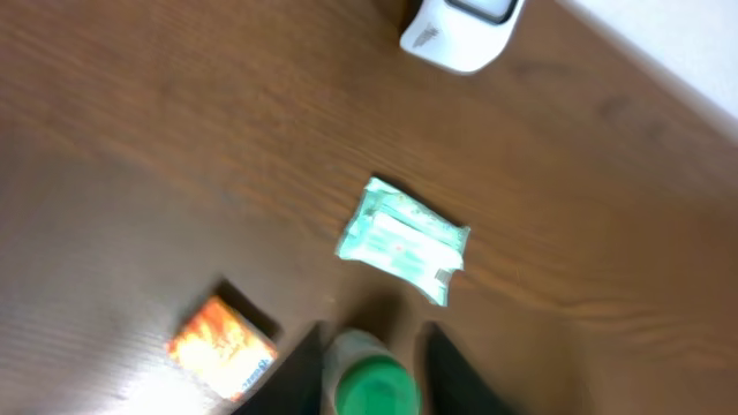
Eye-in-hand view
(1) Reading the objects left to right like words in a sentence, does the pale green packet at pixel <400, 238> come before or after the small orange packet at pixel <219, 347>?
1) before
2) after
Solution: 2)
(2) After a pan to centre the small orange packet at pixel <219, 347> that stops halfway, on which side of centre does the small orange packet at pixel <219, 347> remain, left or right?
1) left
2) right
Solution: 1)
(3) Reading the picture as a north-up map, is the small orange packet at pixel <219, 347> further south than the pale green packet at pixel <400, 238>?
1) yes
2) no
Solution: 1)
